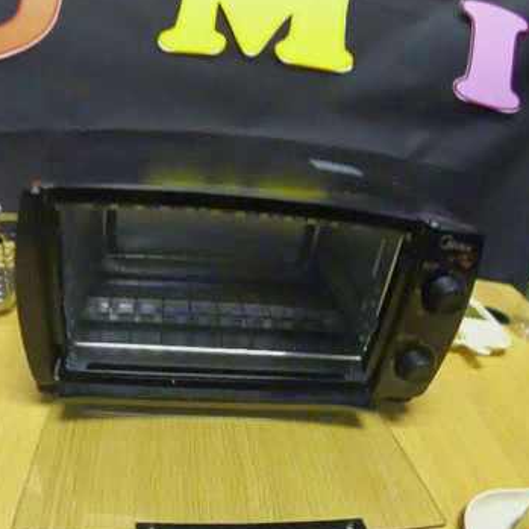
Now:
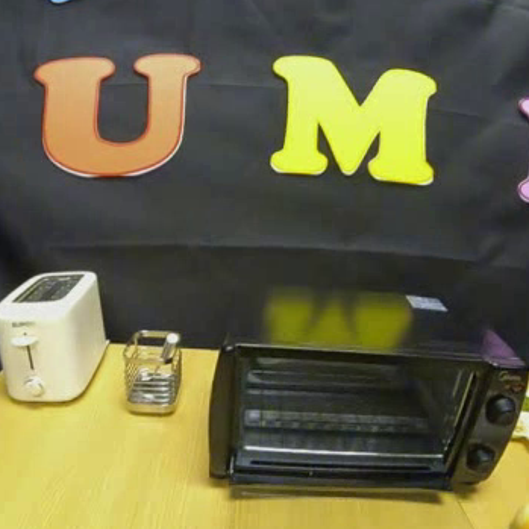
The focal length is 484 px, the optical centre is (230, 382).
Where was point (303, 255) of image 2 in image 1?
[190, 141]
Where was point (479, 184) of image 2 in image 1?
[407, 78]
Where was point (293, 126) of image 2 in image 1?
[188, 5]
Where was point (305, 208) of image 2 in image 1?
[197, 92]
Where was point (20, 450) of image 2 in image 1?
out of view
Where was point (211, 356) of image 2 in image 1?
hidden
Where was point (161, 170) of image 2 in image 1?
[29, 52]
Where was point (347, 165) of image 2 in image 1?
[250, 47]
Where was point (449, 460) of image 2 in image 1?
[370, 364]
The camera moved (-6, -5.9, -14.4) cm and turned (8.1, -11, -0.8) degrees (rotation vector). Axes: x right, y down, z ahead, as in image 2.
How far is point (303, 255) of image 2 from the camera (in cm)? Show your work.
In image 1: (190, 141)
Lens distortion: too large to triangulate
Depth ~ 85.8 cm
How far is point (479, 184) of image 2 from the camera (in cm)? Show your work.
In image 1: (407, 78)
Lens distortion: too large to triangulate
Depth ~ 79.1 cm
